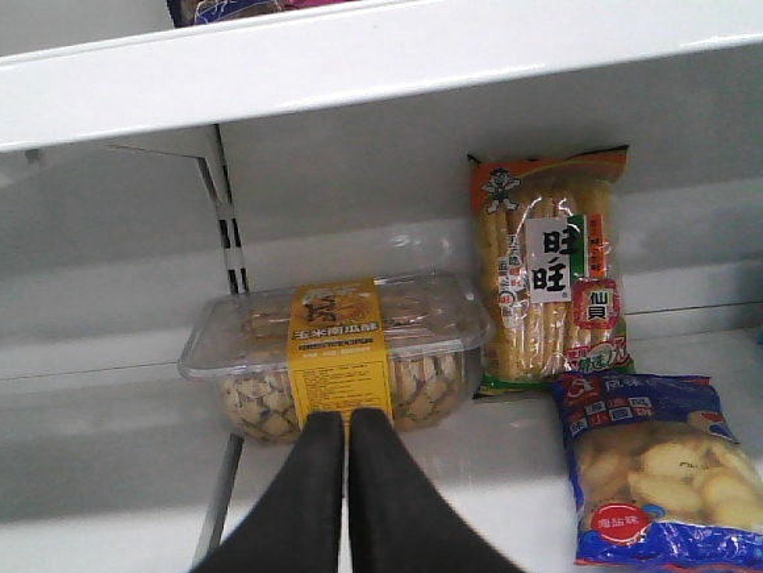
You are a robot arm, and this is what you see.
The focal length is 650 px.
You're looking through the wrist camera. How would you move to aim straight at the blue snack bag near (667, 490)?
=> Right: 7.7 inches, down: 6.9 inches.
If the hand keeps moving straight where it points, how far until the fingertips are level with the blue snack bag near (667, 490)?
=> 8.5 inches.
